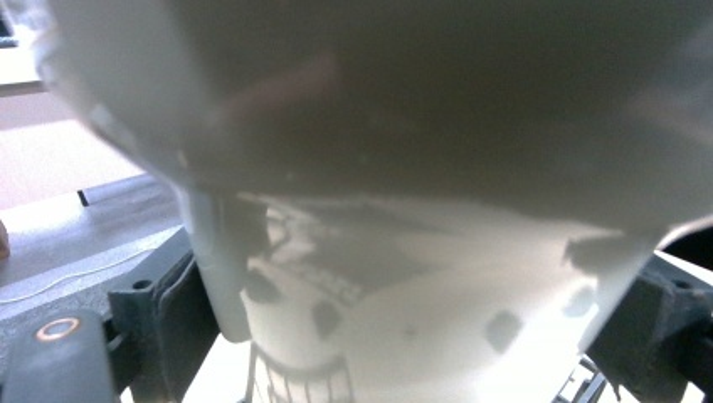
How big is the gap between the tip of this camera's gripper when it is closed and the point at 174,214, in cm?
184.3

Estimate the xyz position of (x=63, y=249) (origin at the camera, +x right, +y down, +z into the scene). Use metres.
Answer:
(-1.217, 0.197, 1.499)

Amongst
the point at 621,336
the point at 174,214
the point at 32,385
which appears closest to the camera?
the point at 32,385

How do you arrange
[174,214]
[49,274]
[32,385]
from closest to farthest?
[32,385] → [49,274] → [174,214]

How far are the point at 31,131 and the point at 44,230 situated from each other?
0.733m

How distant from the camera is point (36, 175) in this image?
45.46 inches

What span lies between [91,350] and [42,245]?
1950 millimetres

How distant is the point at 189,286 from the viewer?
0.073m

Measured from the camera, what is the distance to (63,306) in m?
1.238

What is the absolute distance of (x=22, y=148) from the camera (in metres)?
1.105

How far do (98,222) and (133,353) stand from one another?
1.970 meters

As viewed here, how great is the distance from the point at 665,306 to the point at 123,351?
0.095 metres

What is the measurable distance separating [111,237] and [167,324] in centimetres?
182.2

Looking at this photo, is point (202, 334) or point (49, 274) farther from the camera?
point (49, 274)

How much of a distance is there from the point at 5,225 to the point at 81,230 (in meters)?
0.362

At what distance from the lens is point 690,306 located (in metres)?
0.063

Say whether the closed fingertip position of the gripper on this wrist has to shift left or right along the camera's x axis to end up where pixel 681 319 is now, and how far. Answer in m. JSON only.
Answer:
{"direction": "right", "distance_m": 0.048}

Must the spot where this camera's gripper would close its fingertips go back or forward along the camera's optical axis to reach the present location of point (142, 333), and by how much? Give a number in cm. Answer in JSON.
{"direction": "back", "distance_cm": 4.9}

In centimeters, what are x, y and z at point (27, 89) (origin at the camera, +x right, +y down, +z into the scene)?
(-96.1, -32.8, 105.9)

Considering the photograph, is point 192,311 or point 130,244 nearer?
point 192,311

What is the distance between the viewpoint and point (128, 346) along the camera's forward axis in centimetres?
6.4

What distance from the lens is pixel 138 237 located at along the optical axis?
5.145 ft

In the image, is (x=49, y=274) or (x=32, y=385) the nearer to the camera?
(x=32, y=385)

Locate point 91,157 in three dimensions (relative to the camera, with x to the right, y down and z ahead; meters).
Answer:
(-0.899, -0.152, 1.228)

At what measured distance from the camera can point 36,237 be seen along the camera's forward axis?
156.4 cm

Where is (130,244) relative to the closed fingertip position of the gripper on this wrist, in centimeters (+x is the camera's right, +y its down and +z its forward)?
(-96.5, 17.2, 141.7)

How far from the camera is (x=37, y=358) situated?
5.4 cm
